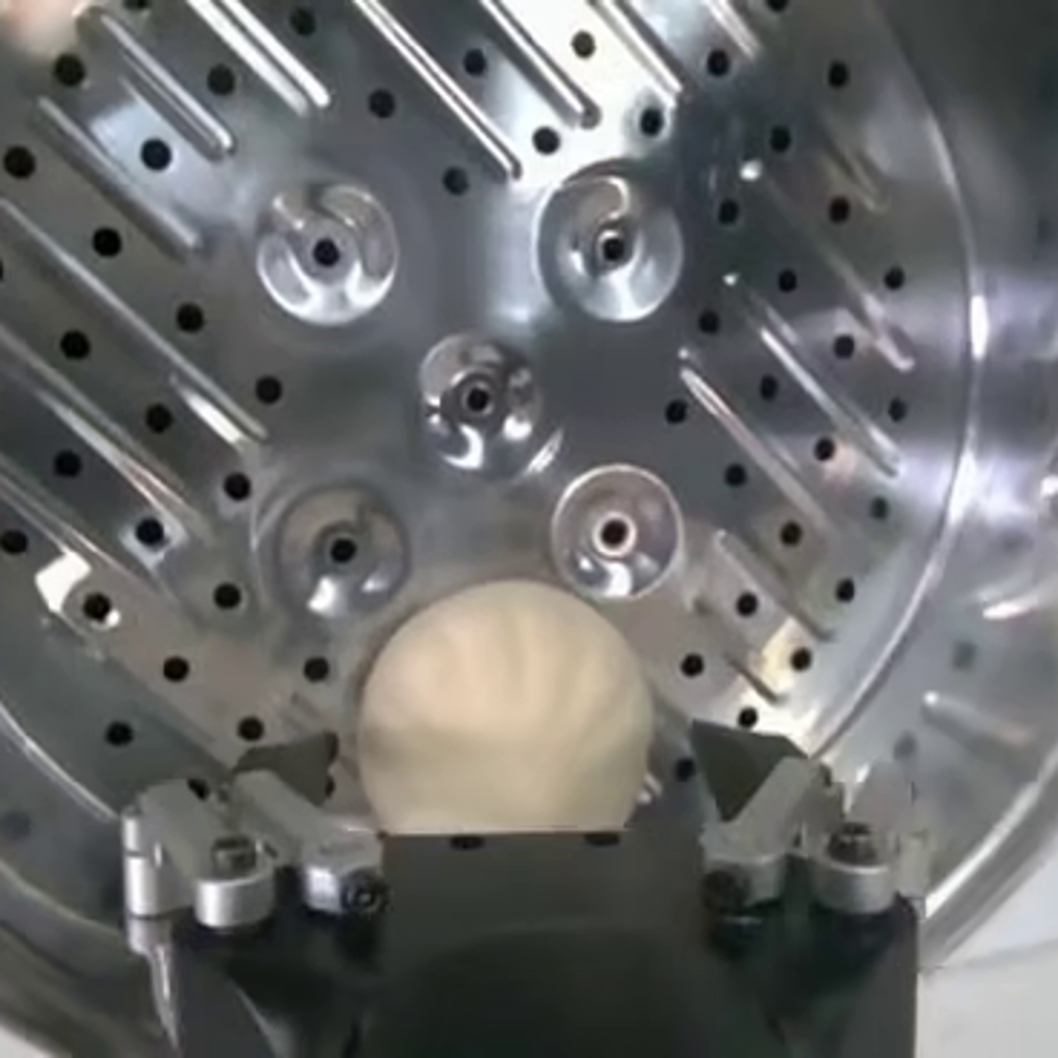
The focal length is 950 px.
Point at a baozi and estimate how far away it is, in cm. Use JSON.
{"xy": [501, 705], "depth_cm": 24.2}
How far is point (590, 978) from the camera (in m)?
0.132
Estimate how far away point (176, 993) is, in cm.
14.2
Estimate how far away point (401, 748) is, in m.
0.244
